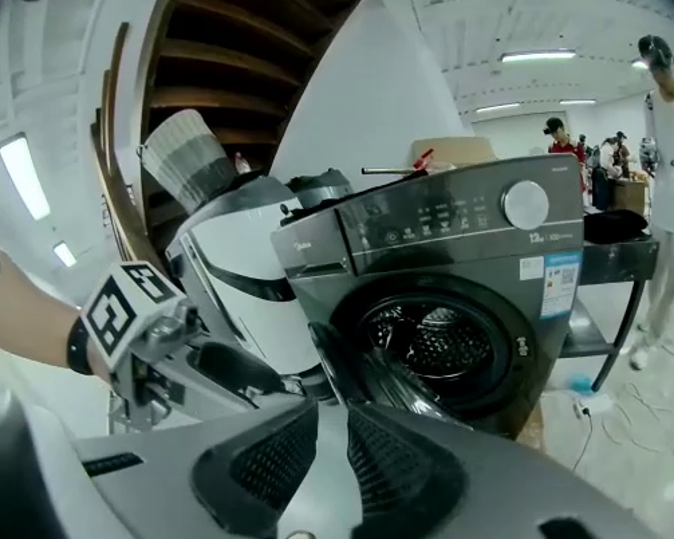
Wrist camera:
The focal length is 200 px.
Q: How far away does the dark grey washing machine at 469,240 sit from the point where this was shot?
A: 27.4 centimetres
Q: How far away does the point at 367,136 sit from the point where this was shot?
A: 153.0 centimetres
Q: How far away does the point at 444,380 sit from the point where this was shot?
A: 48.9 centimetres
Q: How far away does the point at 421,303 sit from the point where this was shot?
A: 36.4 centimetres
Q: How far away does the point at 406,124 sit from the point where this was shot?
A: 140.3 centimetres
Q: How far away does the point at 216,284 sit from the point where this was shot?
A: 78.8 centimetres
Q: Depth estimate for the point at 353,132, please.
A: 155.1 centimetres
